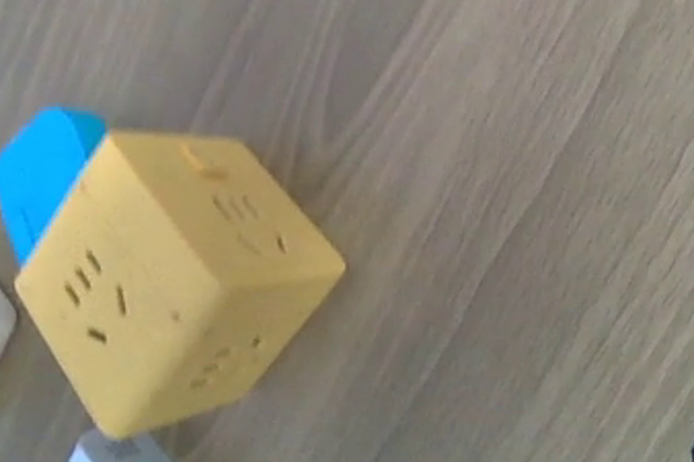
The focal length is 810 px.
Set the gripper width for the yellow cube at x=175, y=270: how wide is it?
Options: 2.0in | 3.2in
3.2in
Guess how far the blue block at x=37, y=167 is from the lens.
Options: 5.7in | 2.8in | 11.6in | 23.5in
11.6in
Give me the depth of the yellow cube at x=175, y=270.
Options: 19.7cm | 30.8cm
19.7cm
